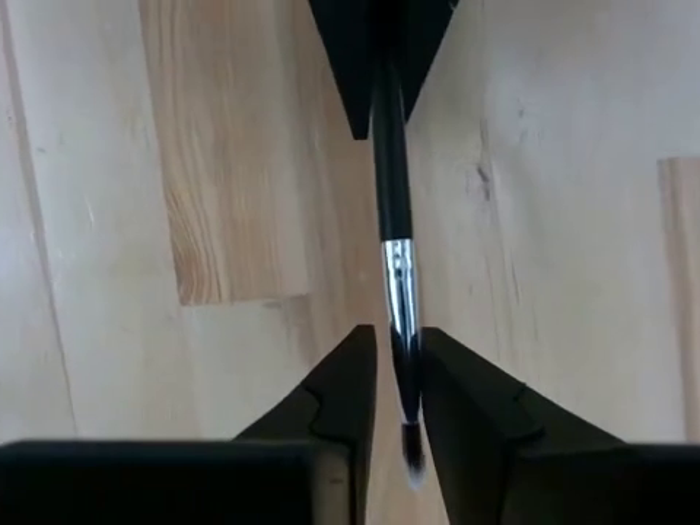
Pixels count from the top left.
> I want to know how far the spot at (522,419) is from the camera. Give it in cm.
6.4 cm from the camera.
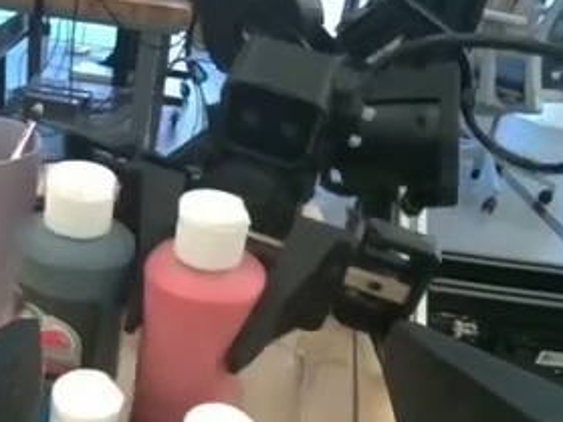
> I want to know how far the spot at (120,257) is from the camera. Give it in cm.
25.3 cm from the camera.
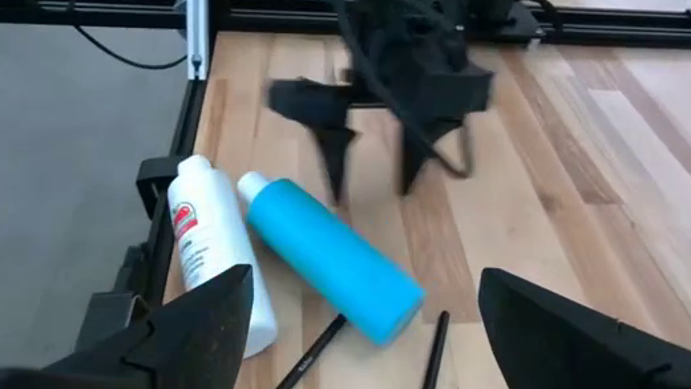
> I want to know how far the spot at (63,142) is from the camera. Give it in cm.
153.2 cm from the camera.
